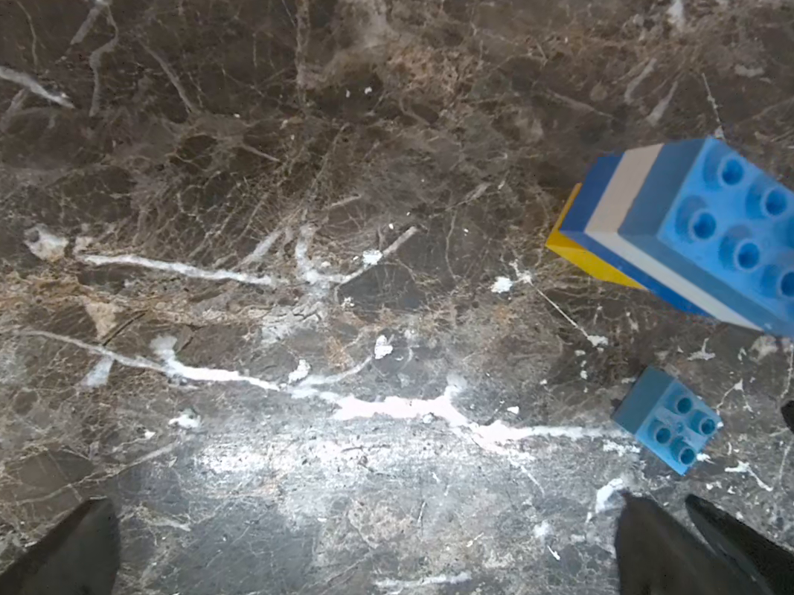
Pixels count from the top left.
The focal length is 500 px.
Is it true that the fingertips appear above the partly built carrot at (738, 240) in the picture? No.
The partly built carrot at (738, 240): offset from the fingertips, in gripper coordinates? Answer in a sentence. Move the gripper 104 mm to the right, 27 mm up and 63 mm forward.
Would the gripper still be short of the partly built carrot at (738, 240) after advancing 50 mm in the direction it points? yes
